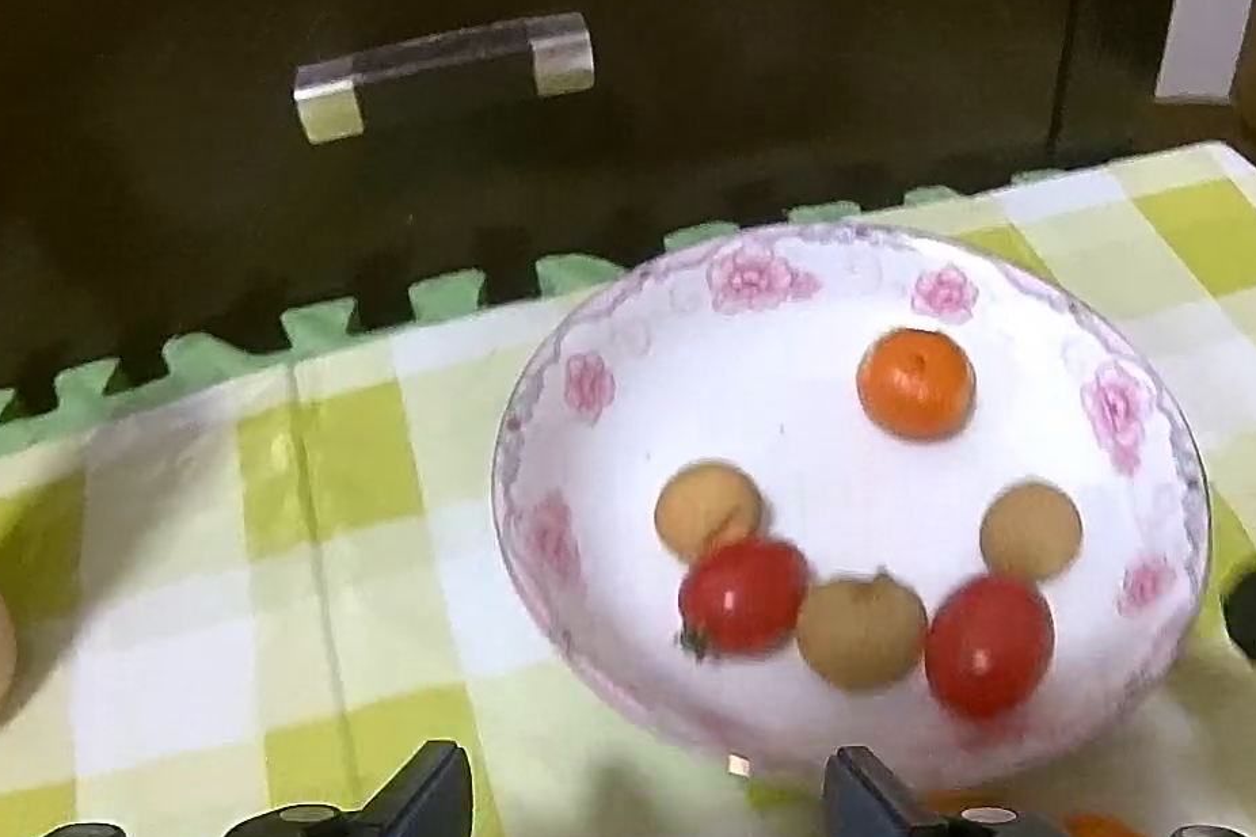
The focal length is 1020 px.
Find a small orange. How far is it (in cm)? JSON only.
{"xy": [916, 373], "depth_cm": 27.1}
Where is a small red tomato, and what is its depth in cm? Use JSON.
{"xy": [992, 636], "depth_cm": 21.5}
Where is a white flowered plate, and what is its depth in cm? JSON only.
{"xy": [727, 349], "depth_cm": 30.3}
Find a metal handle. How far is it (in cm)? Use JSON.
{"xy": [532, 54], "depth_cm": 27.9}
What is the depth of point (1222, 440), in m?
0.29
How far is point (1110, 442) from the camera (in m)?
0.27
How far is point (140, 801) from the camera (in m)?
0.23
